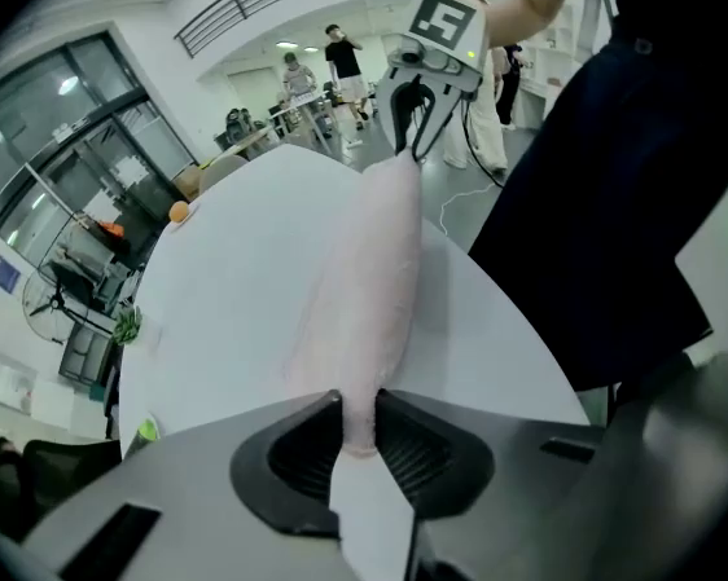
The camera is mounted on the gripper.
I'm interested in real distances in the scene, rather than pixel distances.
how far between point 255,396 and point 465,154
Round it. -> About 225 cm
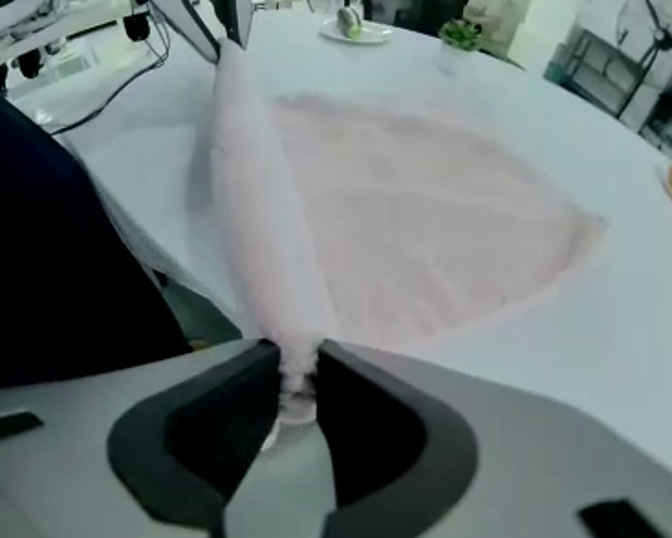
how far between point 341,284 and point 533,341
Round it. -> About 15 cm
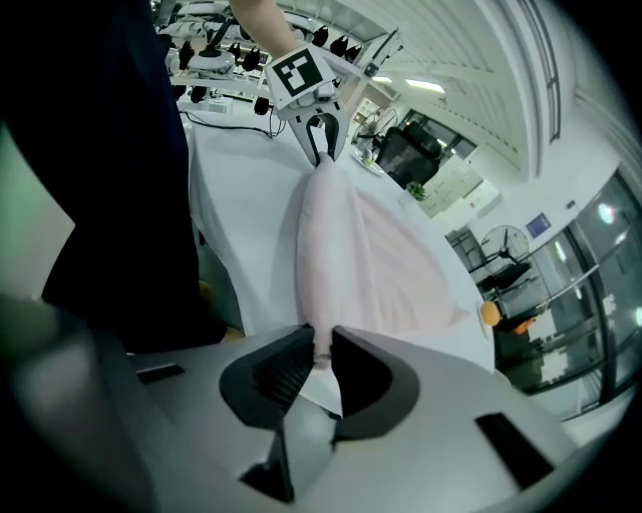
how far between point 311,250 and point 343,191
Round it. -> About 12 cm
